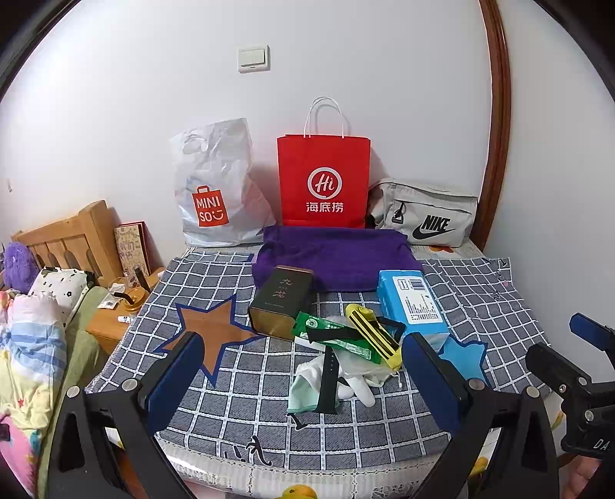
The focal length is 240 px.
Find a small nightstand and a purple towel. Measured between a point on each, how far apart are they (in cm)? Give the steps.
Small nightstand: at (103, 318), depth: about 58.8 cm
Purple towel: at (344, 258), depth: about 55.7 cm
Difference in the image plane: about 81.9 cm
Depth difference = 58.8 - 55.7 = 3.1 cm
Straight-line distance = sqrt(difference in the image plane^2 + depth difference^2) = sqrt(81.9^2 + 3.1^2) = 82.0 cm
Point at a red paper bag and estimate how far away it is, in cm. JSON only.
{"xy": [323, 170], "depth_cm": 54.6}
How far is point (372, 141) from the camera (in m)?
0.603
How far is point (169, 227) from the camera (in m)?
0.765
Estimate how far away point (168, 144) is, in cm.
59.3
